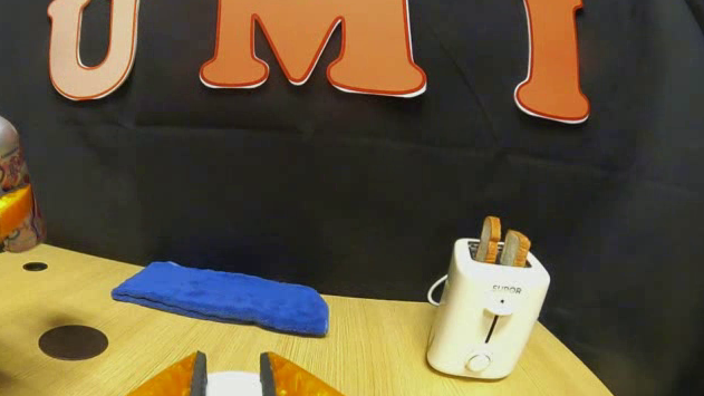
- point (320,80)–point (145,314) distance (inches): 20.6
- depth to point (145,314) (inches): 18.7
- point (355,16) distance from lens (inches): 20.7
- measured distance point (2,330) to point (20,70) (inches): 30.3
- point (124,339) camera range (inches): 15.2
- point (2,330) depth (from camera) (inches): 11.4
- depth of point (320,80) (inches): 22.2
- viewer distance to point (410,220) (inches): 23.9
